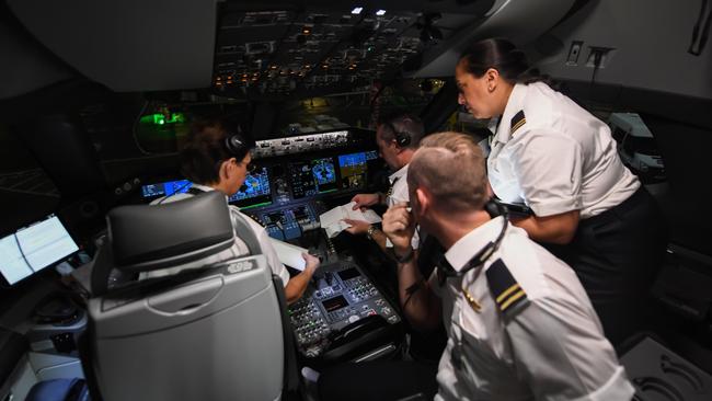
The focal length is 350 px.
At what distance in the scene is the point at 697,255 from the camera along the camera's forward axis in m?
2.09

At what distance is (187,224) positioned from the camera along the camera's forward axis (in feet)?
2.97

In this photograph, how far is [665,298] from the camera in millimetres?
2203

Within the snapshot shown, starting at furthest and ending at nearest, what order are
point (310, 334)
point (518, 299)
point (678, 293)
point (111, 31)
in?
point (678, 293)
point (310, 334)
point (111, 31)
point (518, 299)

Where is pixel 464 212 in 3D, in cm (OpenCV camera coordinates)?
(30, 3, 96)

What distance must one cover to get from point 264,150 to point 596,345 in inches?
79.1

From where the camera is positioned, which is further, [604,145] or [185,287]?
[604,145]

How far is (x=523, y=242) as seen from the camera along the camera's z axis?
37.5 inches

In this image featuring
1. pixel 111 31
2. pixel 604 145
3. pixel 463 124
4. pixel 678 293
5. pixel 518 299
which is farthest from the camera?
pixel 463 124

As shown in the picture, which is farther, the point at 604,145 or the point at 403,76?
the point at 403,76

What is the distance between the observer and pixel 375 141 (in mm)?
2602

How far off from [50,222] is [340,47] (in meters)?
1.85

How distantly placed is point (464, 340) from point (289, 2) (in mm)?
1359

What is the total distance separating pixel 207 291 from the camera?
964 mm

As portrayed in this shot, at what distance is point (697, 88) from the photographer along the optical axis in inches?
65.7

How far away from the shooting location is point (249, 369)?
1.17m

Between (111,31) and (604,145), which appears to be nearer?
(111,31)

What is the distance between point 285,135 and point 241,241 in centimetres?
127

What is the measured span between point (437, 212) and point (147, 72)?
141cm

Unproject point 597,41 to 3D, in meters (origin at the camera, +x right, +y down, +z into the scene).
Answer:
(1.42, -0.94, 2.04)

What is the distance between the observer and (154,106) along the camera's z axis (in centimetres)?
352

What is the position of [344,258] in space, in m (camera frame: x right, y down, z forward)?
(-0.08, 0.39, 2.36)

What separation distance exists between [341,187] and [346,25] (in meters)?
1.14
